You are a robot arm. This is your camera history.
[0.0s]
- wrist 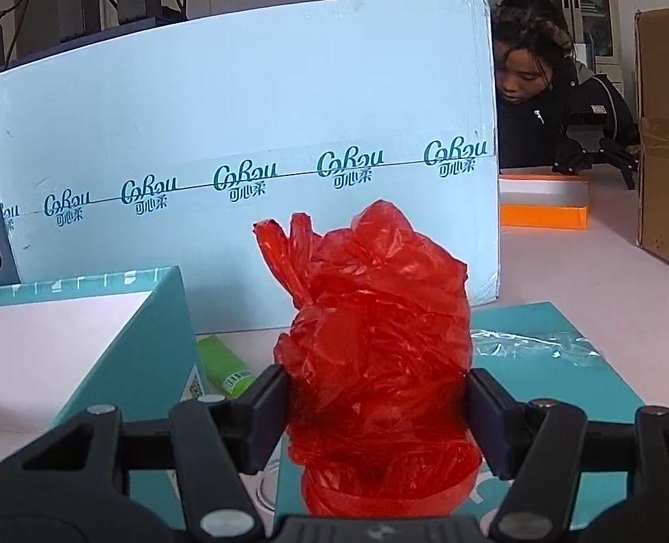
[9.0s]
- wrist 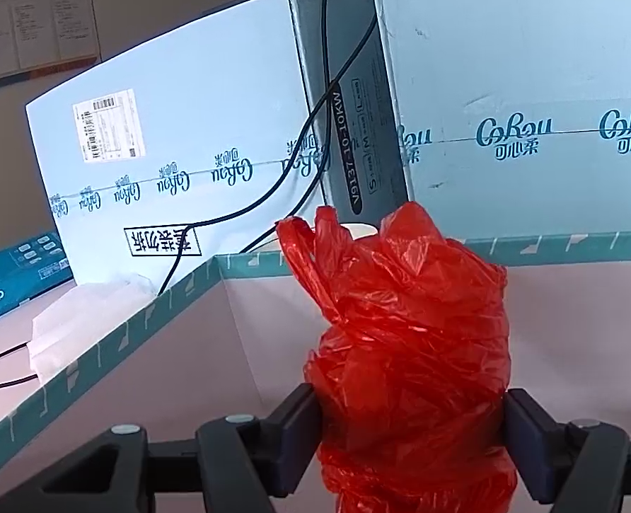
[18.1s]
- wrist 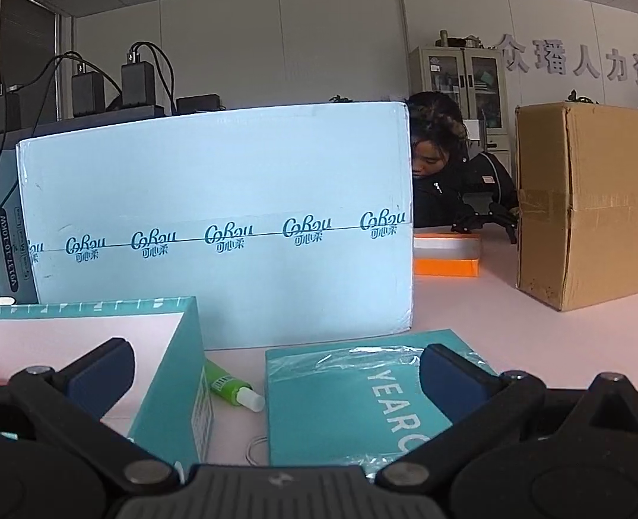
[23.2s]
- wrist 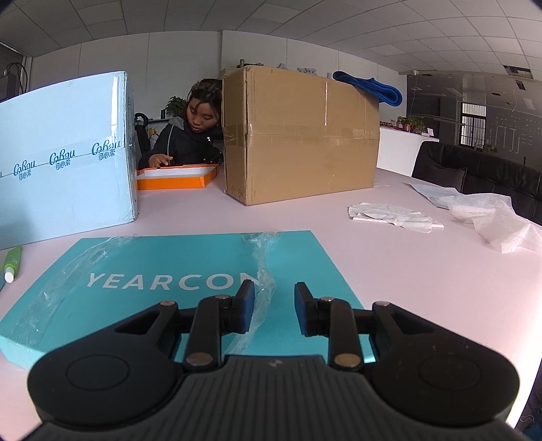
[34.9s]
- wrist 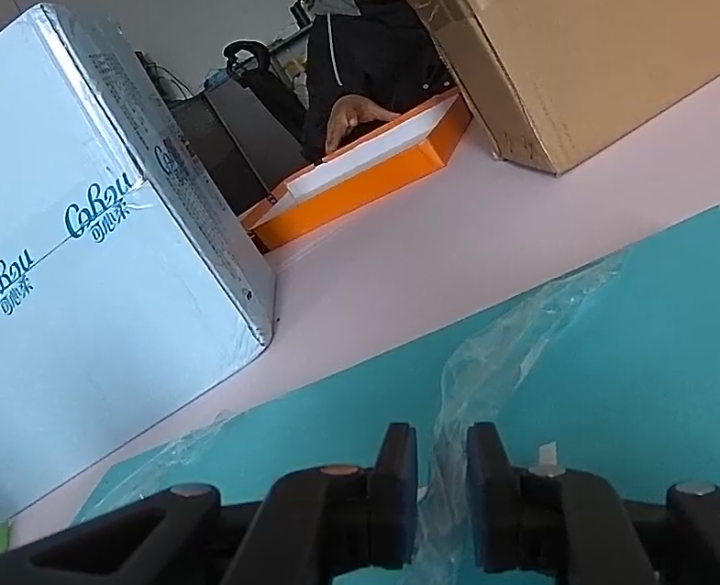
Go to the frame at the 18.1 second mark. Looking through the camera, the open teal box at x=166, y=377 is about 8.6 inches away.
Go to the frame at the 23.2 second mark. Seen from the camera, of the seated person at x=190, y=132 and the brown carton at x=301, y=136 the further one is the seated person.
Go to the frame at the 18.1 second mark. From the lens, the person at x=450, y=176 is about 39.5 inches away.
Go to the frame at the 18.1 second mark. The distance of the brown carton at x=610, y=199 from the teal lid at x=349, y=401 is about 17.1 inches.
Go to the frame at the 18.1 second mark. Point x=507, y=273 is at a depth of 27.4 inches.
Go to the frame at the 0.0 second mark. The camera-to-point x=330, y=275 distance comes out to 4.9 inches.
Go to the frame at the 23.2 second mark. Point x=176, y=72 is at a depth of 117.4 inches.
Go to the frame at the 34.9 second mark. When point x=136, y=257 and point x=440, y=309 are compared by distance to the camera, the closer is point x=440, y=309.
